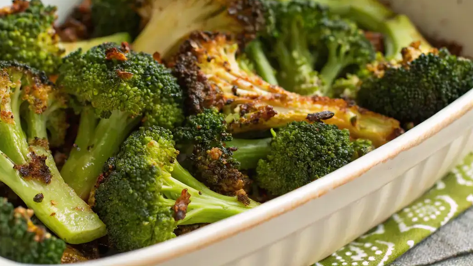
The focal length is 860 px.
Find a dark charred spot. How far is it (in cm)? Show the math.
Position in the image: (35, 168)
Endpoints: (14, 164), (51, 174)
Apparent span = sqrt((51 - 14)^2 + (174 - 164)^2) = 38 px
True span ≈ 1.2 cm
Depth = focal length * true span / apparent span = 860 * 1.2 / 38 = 27.2 cm
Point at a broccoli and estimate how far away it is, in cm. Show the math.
Position in the image: (258, 95)
Endpoints: (171, 64), (393, 137)
Apparent span = sqrt((393 - 171)^2 + (137 - 64)^2) = 234 px
True span ≈ 8.3 cm
Depth = focal length * true span / apparent span = 860 * 8.3 / 234 = 30.5 cm
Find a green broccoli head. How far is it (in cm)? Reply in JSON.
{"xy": [18, 38], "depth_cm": 31.2}
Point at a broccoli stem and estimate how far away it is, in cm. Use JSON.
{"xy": [3, 169], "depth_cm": 27.0}
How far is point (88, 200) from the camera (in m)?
0.280
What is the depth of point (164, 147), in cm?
27.7
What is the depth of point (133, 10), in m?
0.355
